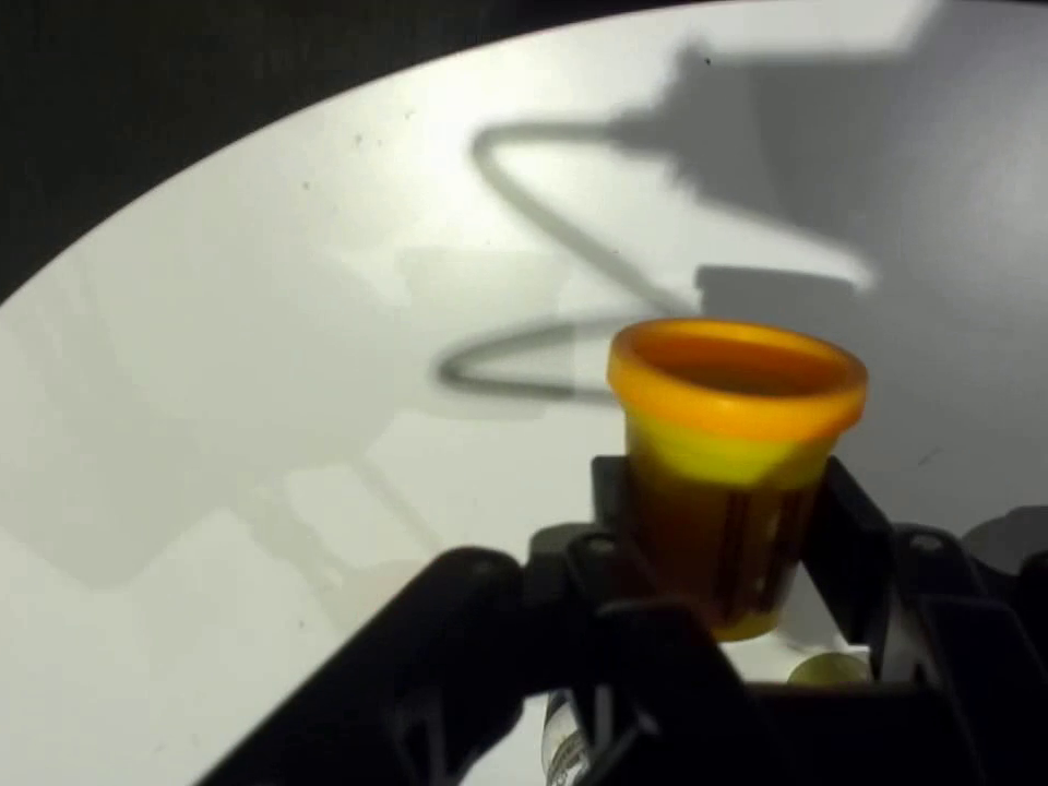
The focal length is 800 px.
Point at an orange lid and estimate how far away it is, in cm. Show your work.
Location: (779, 405)
Opposite edges: (609, 362), (865, 397)
Span in the image = sqrt((865 - 609)**2 + (397 - 362)**2) = 258 px
Real span ~ 4.8 cm
Distance from the camera = focal length * real span / span in the image = 800 * 4.8 / 258 = 14.9 cm
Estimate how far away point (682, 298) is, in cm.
28.2
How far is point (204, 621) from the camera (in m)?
0.335
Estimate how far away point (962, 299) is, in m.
0.274
